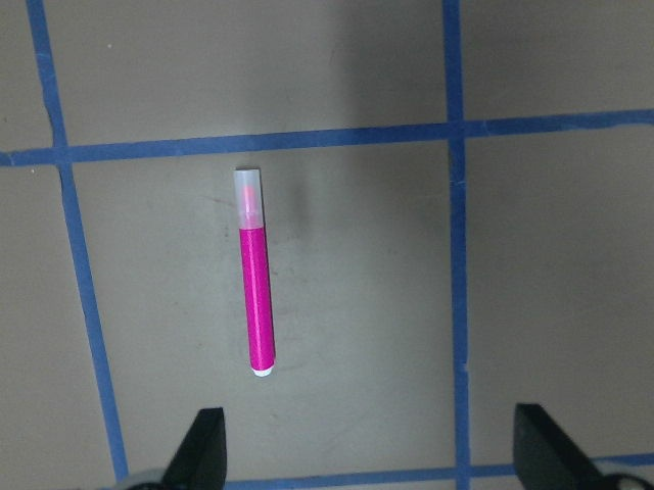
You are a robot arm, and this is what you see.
How far does the spot at pixel (321, 162) lie from the point of view of this shot?
A. 29.1cm
B. 58.4cm
A
How far does the pink pen seen at (257, 274) lie from the point of view of this shot?
A. 29.7cm
B. 45.0cm
A
How far does the spot at pixel (97, 155) lie from the point of view of this shot?
A. 19.7cm
B. 28.8cm
C. 42.1cm
D. 13.5cm
B
How far does the spot at pixel (155, 449) lie from the point of view of this shot?
A. 52.1cm
B. 21.3cm
C. 13.6cm
D. 33.3cm
D
How far does the spot at pixel (45, 200) lie from the point of view of this shot?
A. 17.0cm
B. 29.3cm
B
How far does the spot at pixel (39, 224) lie from the point of view of this shot?
A. 29.7cm
B. 53.6cm
A
How far is the spot at pixel (345, 405) from where the picture was taken?
A. 32.8cm
B. 19.9cm
A
